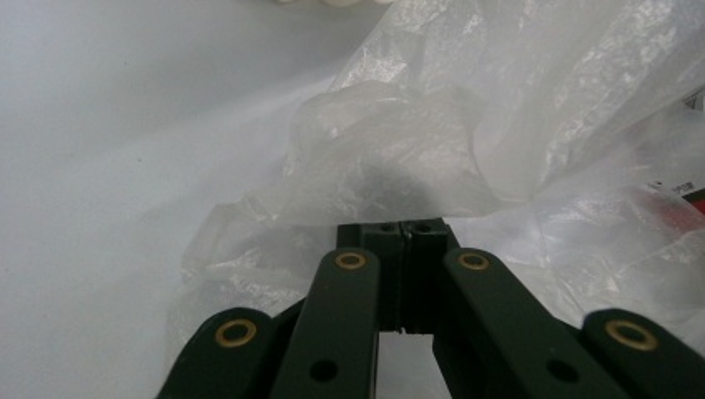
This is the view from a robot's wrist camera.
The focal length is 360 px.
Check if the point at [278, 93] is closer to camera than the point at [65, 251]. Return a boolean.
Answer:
false
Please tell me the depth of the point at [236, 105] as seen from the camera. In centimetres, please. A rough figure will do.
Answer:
12 centimeters
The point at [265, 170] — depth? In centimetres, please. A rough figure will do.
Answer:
11 centimeters
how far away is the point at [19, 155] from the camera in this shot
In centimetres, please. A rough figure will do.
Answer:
10 centimeters
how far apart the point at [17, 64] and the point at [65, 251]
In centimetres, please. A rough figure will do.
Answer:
6 centimeters
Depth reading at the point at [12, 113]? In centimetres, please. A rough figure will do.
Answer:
10 centimeters
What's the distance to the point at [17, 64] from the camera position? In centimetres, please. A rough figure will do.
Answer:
11 centimeters
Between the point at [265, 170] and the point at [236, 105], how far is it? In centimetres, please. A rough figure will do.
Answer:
3 centimeters
